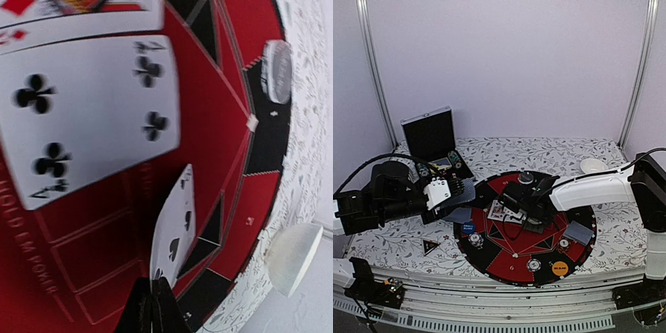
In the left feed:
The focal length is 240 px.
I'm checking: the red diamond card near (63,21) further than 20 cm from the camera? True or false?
False.
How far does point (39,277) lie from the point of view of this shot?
9.3 cm.
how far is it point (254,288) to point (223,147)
31.5 cm.
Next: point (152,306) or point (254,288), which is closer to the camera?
Point (152,306).
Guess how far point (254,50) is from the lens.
16.6 cm.
